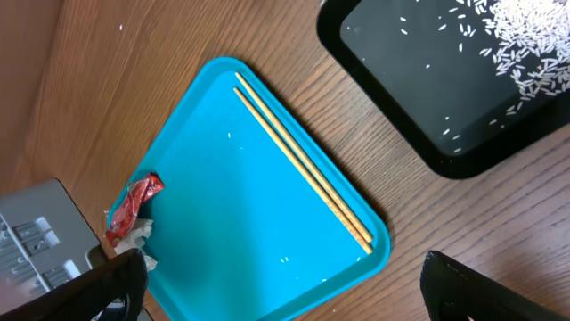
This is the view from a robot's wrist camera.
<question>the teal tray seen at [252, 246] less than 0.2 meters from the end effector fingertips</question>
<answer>no</answer>
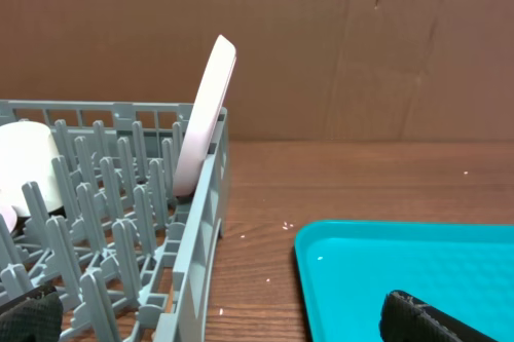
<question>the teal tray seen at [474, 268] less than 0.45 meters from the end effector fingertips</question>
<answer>yes</answer>
